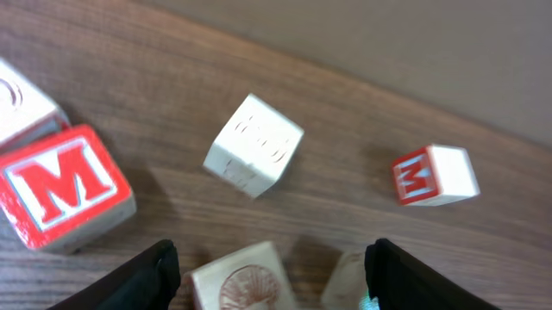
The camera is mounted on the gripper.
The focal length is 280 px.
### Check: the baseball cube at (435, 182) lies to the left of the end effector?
no

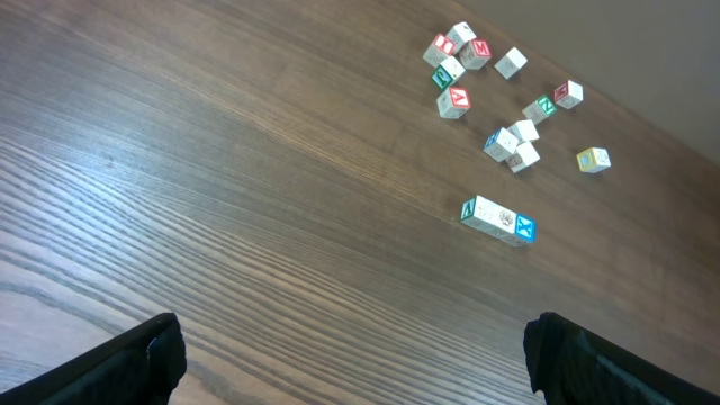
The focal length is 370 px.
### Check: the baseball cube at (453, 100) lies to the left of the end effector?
no

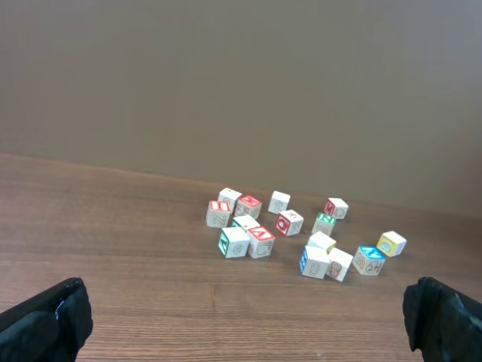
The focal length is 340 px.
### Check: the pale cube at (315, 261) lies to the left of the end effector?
no

